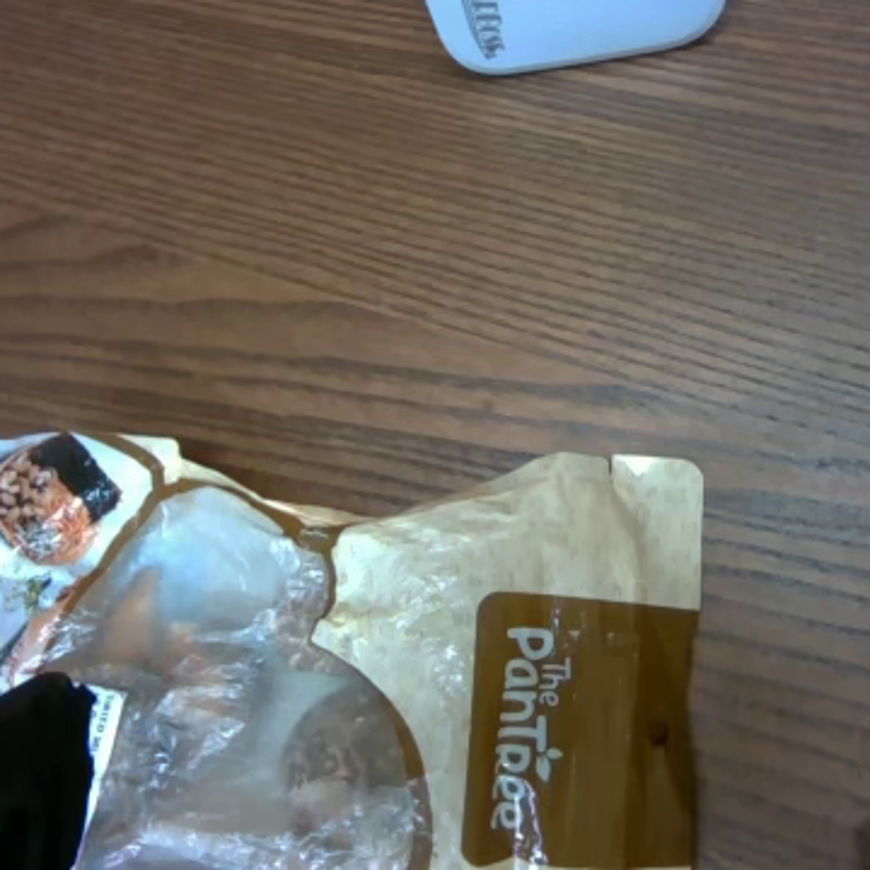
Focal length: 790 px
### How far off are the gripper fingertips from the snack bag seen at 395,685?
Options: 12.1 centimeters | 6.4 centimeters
12.1 centimeters

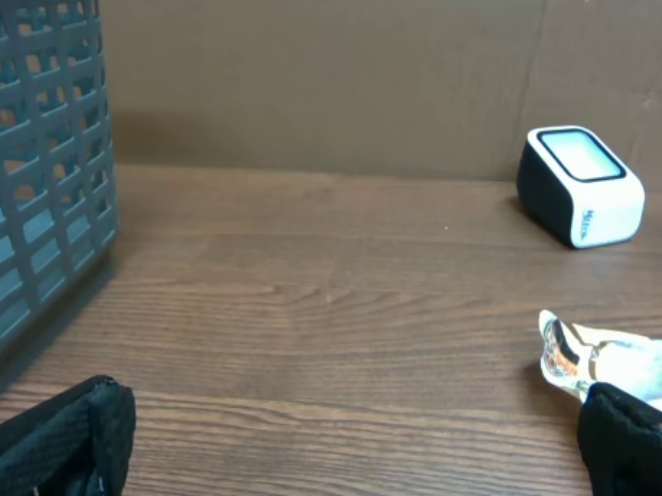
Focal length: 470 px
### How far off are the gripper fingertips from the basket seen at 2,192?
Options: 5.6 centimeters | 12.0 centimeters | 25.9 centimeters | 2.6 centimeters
25.9 centimeters

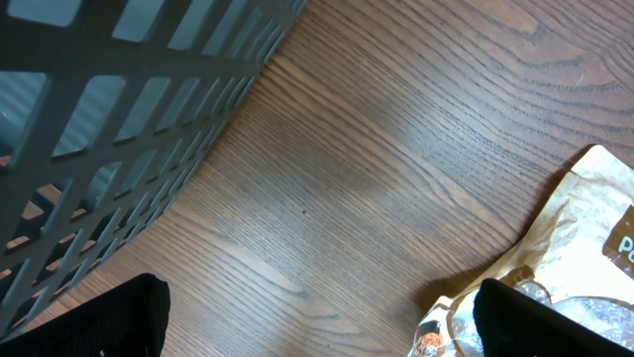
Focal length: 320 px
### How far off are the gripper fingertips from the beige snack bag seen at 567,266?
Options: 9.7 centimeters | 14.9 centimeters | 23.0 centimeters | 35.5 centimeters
23.0 centimeters

